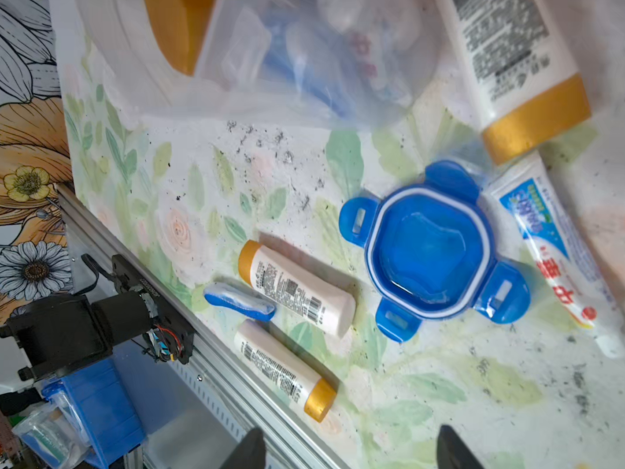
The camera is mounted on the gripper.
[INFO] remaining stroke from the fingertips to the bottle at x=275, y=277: 16.4 cm
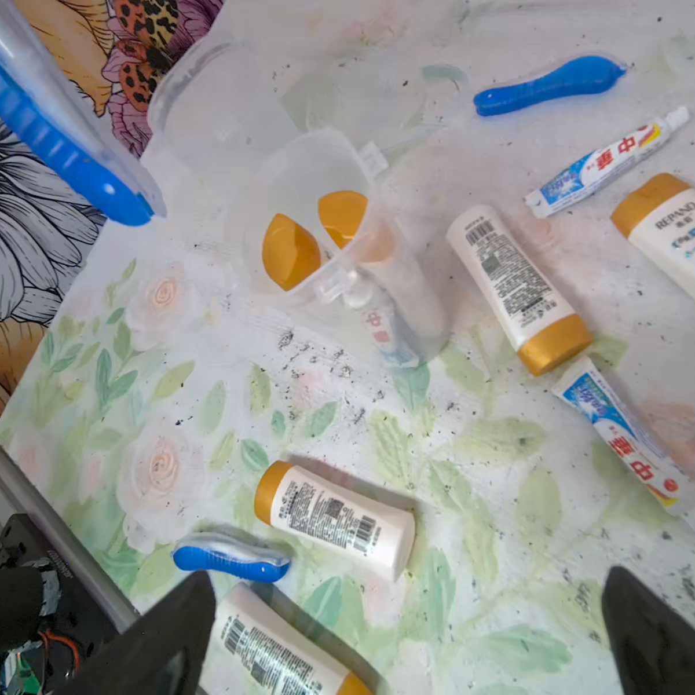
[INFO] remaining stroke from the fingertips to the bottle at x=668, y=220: 17.3 cm
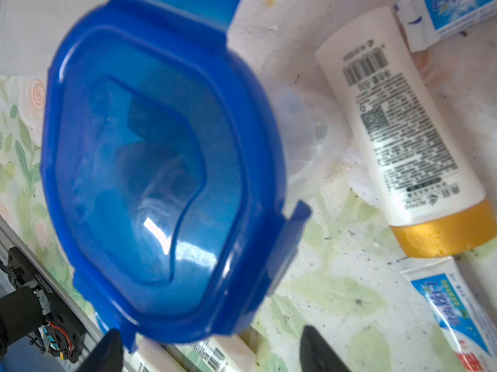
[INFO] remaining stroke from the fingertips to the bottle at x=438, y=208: 5.8 cm
